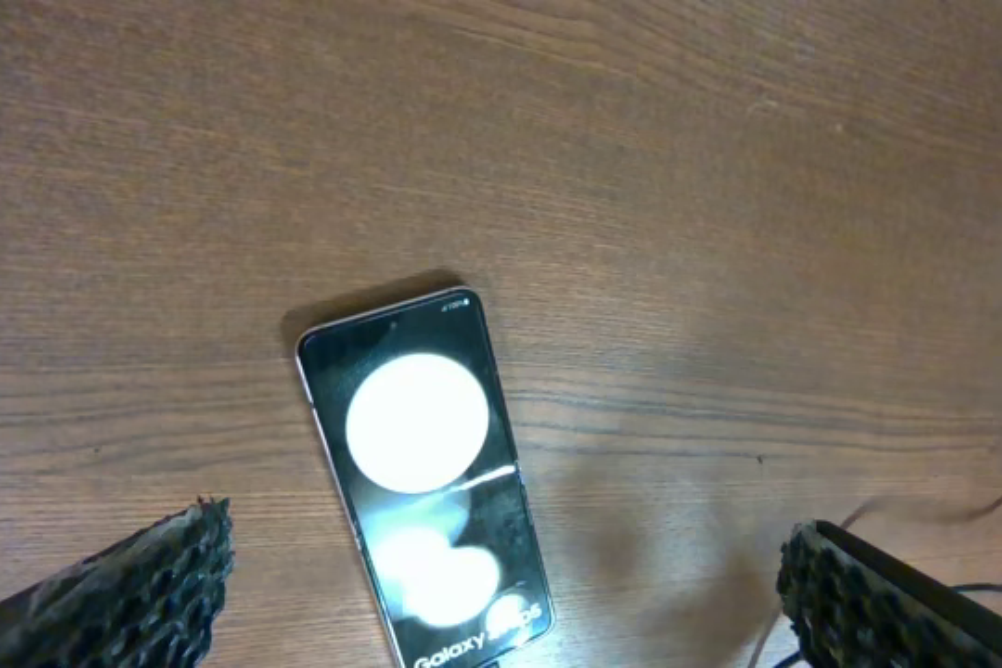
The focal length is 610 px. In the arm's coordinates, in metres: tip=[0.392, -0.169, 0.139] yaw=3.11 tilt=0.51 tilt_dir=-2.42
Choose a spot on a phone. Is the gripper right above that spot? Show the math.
Phone: at (396, 362)
Spot straight below the gripper: (371, 382)
Error right in the picture: about 0.009 m
Error up in the picture: about 0.007 m
Picture right, in the arm's axes = (cos(yaw), sin(yaw)) = (cos(3.11), sin(3.11)) = (-1.000, 0.032)
Picture up, in the arm's axes = (-sin(yaw), cos(yaw)) = (-0.032, -1.000)
Move = error right * picture right + error up * picture up = 0.009 * (-1.000, 0.032) + 0.007 * (-0.032, -1.000) = (-0.009, -0.007) m
Goal = tip + move = (0.392, -0.169) + (-0.009, -0.007) = (0.383, -0.176) m
Distance to move = sqrt((-0.009)^2 + (-0.007)^2) = 0.011 m
Lined up (within 0.02 m)? 0.011 < 0.02, so yes
